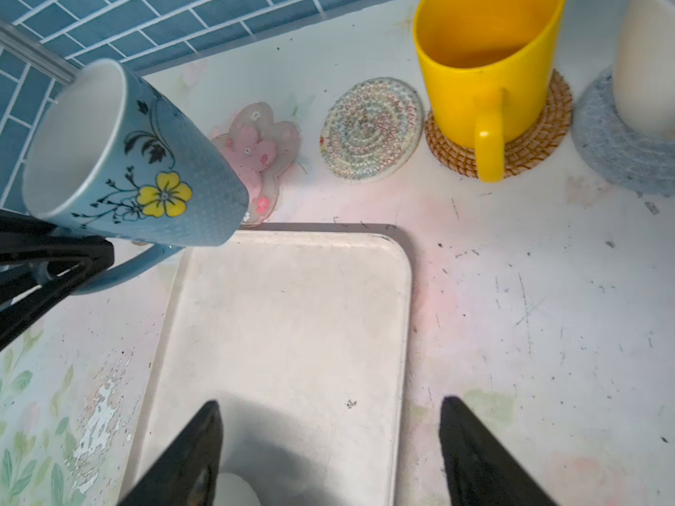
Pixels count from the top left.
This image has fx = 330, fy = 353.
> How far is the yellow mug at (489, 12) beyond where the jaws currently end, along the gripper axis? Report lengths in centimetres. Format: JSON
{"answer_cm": 20.5}
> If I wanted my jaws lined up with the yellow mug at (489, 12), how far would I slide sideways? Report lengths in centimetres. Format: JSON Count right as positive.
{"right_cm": 11.7}
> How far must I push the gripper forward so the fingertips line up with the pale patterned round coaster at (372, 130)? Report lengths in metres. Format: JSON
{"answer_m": 0.267}
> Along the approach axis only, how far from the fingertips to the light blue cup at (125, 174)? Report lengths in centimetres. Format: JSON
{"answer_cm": 8.2}
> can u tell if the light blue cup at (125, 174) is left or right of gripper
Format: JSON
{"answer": "left"}
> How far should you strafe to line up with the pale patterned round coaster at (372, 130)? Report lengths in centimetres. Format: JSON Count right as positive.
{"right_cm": 5.0}
